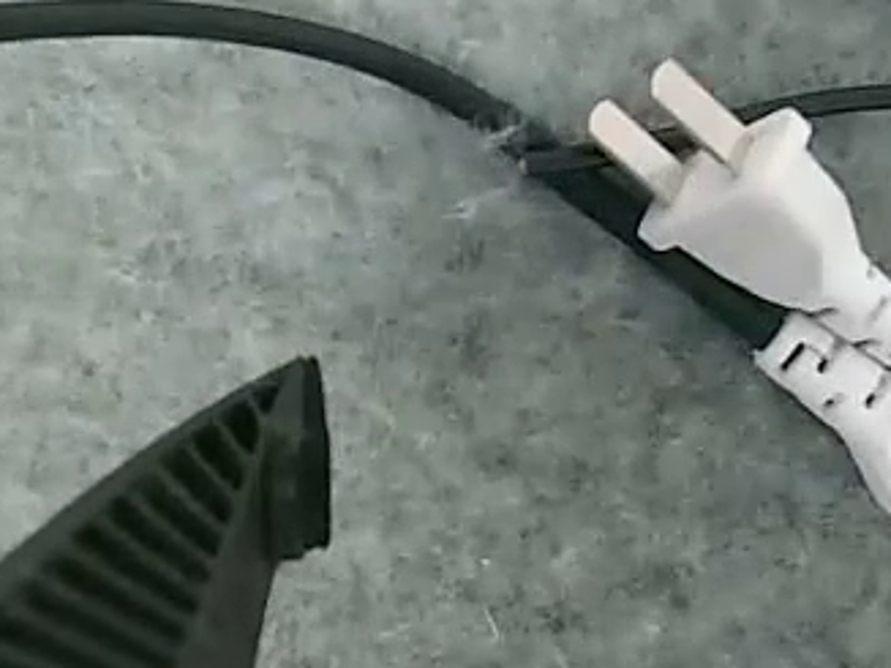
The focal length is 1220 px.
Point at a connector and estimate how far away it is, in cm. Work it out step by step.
Position in the image: (750, 205)
Edge pixels: (739, 284), (808, 145)
Size in the image = √((808 − 739)² + (284 − 145)²) = 155 px
Physical size ≈ 2.0 cm
Depth = focal length × physical size / size in the image = 1220 × 2.0 / 155 = 15.7 cm
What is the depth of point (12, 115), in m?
0.16
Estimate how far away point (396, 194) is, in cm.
16.4
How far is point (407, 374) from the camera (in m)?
0.16
